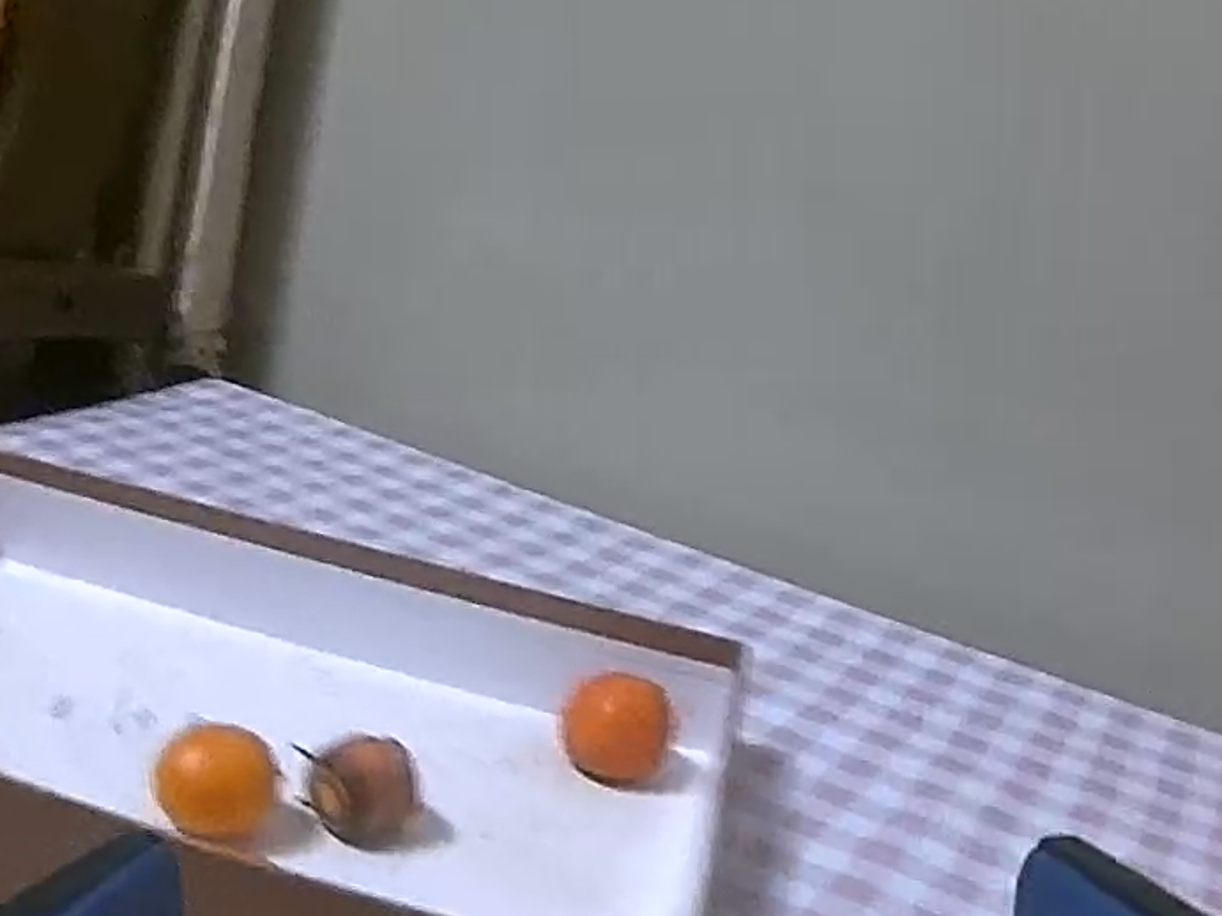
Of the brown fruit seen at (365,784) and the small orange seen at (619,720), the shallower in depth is the brown fruit.
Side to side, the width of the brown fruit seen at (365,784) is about 3.3 centimetres.
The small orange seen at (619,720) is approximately 3.7 centimetres in width.
